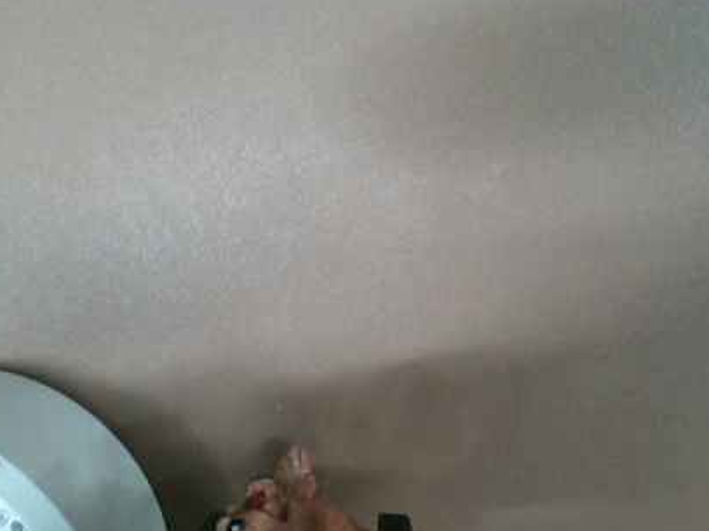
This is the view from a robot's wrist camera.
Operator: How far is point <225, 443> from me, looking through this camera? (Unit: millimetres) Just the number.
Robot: 196
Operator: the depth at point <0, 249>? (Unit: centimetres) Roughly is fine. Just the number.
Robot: 19
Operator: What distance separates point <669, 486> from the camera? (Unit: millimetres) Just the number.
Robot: 180
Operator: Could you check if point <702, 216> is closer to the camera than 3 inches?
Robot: No
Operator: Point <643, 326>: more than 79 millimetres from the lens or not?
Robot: Yes
